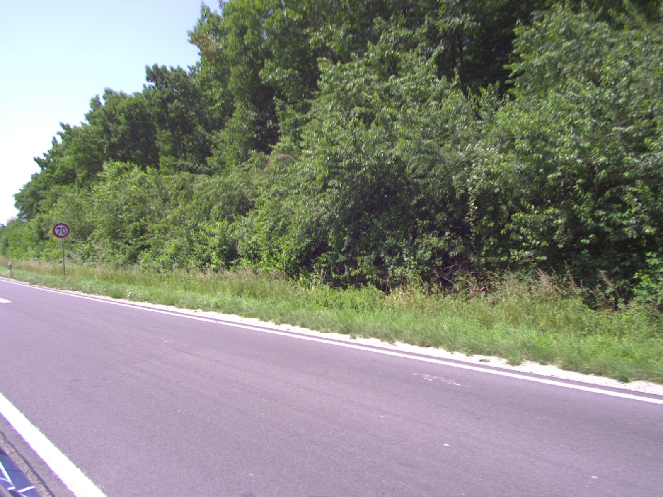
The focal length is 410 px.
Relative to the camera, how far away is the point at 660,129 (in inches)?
359

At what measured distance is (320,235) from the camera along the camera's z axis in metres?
14.5

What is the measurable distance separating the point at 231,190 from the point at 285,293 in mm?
9240

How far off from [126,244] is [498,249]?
77.4ft

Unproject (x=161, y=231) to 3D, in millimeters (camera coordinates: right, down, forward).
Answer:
(-9549, -944, 22918)

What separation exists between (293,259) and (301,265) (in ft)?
2.44

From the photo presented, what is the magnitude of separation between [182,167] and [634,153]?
3626 cm

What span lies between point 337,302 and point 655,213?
6.68 meters

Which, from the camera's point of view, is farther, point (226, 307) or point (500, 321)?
point (226, 307)

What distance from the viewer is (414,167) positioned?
13.0 m

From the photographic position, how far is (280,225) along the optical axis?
1453 centimetres

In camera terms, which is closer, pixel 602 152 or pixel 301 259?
pixel 602 152

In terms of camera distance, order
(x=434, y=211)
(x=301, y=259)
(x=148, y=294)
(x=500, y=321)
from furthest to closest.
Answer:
(x=301, y=259)
(x=148, y=294)
(x=434, y=211)
(x=500, y=321)

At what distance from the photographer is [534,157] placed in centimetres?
882

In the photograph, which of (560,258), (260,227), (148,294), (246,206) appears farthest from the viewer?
(246,206)

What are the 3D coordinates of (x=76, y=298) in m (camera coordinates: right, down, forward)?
(-8.62, 1.64, 13.76)

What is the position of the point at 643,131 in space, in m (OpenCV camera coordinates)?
(6.64, -2.43, 8.99)

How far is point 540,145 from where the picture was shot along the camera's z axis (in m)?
8.96

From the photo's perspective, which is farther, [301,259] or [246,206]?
[246,206]

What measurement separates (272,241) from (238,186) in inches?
172

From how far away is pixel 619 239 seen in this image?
8.88 metres

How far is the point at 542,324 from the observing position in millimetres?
7128

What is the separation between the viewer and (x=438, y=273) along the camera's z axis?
11.3 meters
